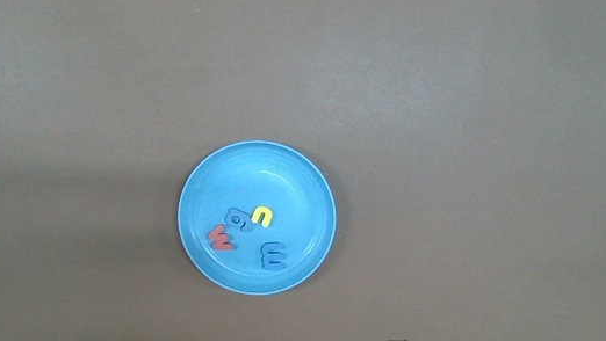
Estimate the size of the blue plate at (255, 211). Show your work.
Actual size ≈ 19.6 cm
Edges: (179, 210), (334, 224)
Apparent size = sqrt((334 - 179)^2 + (224 - 210)^2) = 156 px
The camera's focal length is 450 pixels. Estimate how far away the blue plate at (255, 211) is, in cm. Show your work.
Depth = focal length * actual size / apparent size = 450 * 19.6 / 156 = 56.5 cm
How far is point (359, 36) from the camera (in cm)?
55.9
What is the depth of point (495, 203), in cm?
58.4
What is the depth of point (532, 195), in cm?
58.2
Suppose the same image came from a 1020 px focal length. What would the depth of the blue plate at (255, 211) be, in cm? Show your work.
Depth = focal length * actual size / apparent size = 1020 * 19.6 / 156 = 128.2 cm
